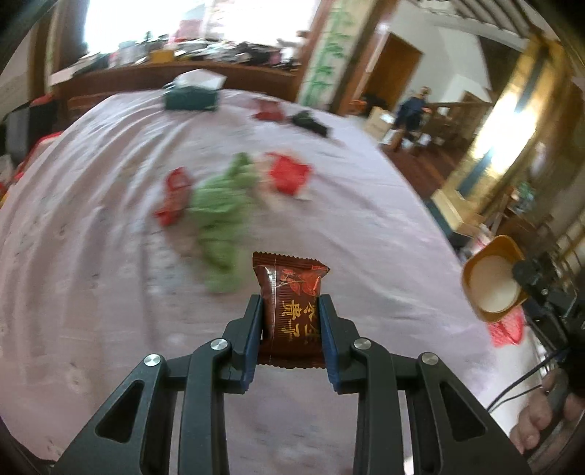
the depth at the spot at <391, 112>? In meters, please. 3.781
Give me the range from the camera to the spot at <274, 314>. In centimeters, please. 10.1
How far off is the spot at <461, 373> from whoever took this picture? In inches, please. 7.8
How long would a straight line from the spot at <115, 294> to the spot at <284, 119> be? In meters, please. 0.552
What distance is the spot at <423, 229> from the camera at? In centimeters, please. 39.2
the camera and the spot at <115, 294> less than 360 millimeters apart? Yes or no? yes
